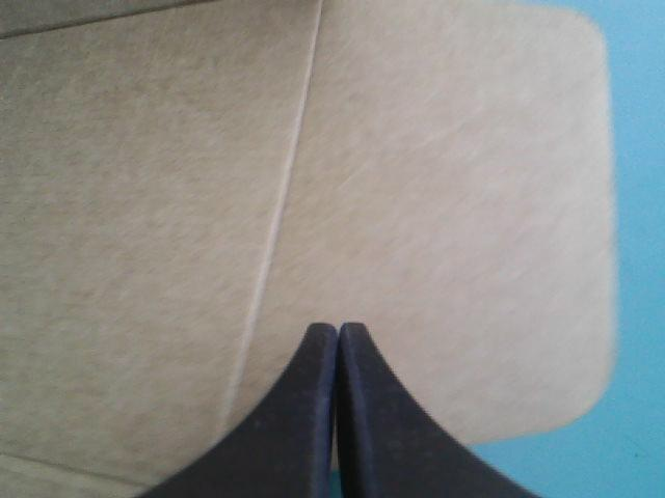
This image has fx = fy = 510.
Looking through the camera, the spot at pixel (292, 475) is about six centimetres away.
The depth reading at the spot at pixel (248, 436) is seven centimetres.
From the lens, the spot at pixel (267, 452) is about seven centimetres away.
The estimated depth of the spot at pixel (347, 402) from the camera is nine centimetres.
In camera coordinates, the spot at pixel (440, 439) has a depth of seven centimetres.
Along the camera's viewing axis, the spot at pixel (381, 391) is nine centimetres out.
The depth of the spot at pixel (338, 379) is ten centimetres.
